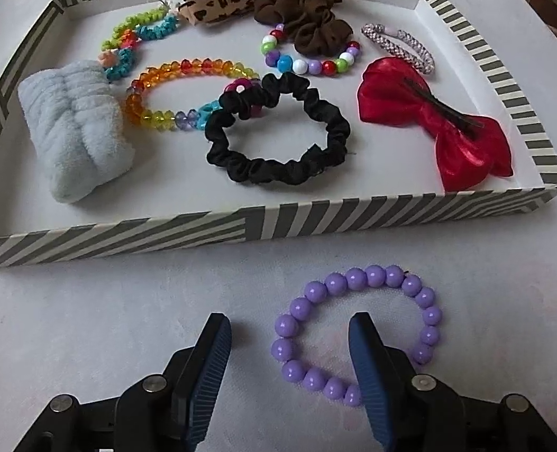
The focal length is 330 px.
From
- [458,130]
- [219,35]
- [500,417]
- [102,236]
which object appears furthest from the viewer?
[219,35]

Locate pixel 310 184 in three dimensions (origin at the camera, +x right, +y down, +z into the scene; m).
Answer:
(0.015, -0.020, 0.156)

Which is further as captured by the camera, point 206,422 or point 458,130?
point 458,130

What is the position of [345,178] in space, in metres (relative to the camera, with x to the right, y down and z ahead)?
(0.033, -0.024, 0.159)

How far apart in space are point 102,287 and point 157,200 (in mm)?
48

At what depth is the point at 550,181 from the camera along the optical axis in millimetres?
144

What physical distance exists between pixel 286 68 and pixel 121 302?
0.158 metres

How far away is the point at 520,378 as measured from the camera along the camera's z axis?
0.126m

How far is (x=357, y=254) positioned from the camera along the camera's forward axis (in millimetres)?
144

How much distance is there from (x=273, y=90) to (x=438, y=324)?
14.0 centimetres

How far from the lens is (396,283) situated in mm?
136

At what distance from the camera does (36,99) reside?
0.118 meters

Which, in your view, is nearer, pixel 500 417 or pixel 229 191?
pixel 500 417

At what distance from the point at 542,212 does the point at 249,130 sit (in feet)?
0.658

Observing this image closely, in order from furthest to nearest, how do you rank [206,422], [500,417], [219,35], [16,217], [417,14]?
1. [417,14]
2. [219,35]
3. [16,217]
4. [206,422]
5. [500,417]

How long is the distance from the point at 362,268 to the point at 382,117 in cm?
9.0

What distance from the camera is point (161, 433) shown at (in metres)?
0.063

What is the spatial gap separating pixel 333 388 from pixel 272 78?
0.146 m

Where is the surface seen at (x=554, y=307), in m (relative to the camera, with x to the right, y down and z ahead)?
(0.172, 0.049, 0.144)

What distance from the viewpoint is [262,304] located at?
0.435 feet

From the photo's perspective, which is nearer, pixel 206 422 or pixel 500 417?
pixel 500 417

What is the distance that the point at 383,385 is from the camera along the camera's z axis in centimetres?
7.6

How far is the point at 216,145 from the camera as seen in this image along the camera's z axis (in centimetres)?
14.7
